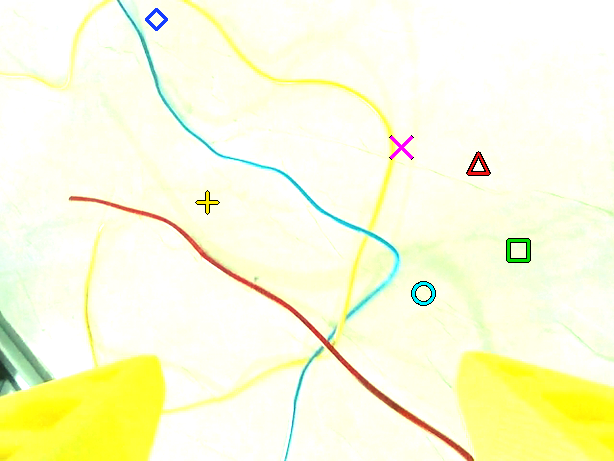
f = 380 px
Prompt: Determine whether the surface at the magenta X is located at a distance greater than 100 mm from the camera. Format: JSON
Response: {"result": true}

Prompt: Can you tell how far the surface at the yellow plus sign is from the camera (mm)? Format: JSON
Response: {"result_mm": 214}

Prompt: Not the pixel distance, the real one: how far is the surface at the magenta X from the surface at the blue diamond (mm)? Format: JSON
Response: {"result_mm": 171}

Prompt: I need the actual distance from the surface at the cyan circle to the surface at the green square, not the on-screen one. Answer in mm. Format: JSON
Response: {"result_mm": 42}

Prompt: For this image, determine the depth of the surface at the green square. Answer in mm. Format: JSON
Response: {"result_mm": 149}

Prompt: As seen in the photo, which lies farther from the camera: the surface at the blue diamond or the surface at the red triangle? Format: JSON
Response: {"result": "surface at the blue diamond"}

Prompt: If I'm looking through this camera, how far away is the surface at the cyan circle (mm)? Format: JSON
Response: {"result_mm": 165}

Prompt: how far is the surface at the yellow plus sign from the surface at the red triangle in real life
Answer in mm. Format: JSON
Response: {"result_mm": 140}

